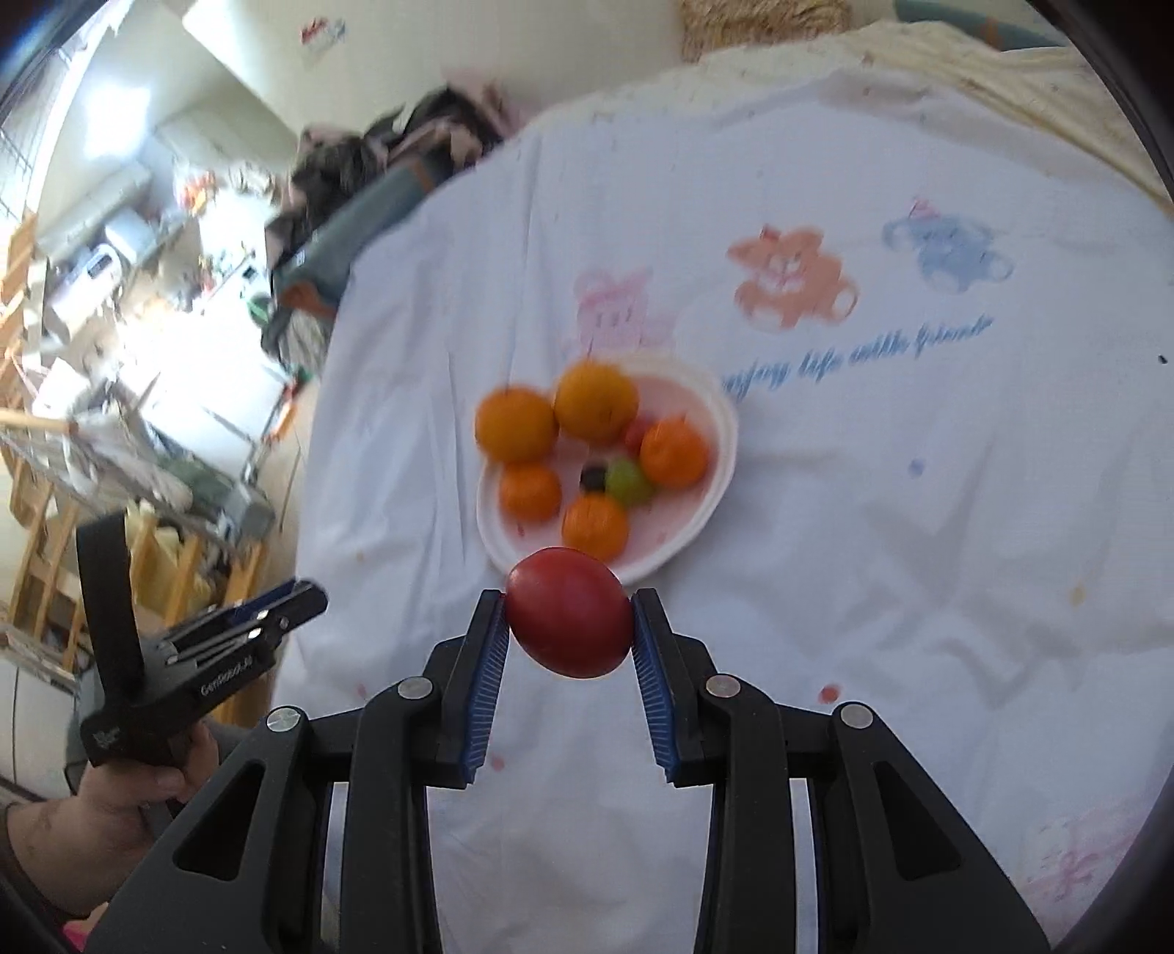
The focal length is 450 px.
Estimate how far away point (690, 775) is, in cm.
6.2
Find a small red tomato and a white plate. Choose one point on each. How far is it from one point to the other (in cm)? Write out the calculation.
Small red tomato: at (569, 610), depth ≈ 10.7 cm
White plate: at (670, 385), depth ≈ 32.7 cm
Offset across the image ≈ 13.1 cm
Depth offset = 32.7 − 10.7 = 22.0 cm
Straight-line distance = √(offset across the image² + depth offset²) = √(13.1² + 22.0²) = 25.6 cm
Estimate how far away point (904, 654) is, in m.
0.171
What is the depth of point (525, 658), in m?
0.281
